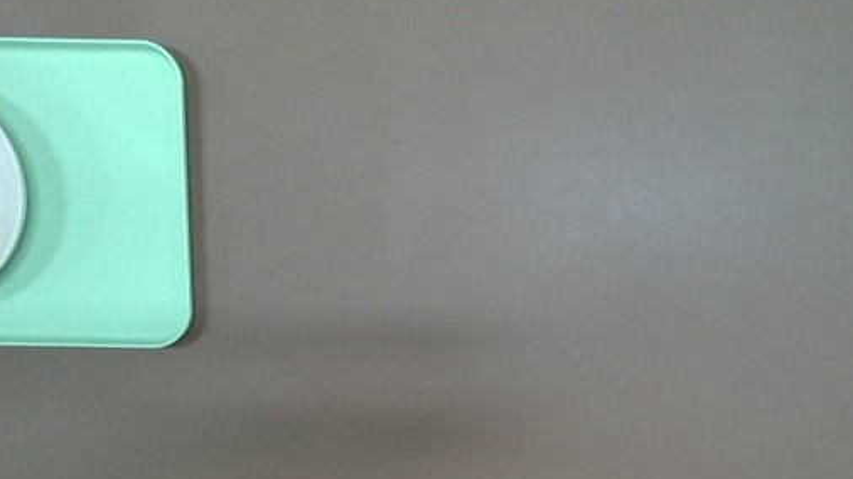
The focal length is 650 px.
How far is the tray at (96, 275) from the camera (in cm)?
56.6
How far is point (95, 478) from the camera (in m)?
0.604
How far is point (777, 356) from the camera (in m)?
0.581
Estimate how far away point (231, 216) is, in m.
0.574
